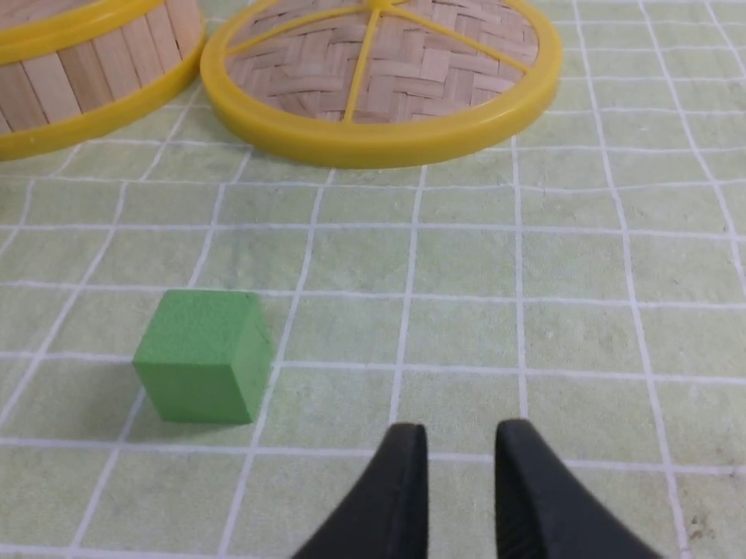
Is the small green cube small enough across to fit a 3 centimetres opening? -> nope
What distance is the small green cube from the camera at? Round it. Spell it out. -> twenty-four centimetres
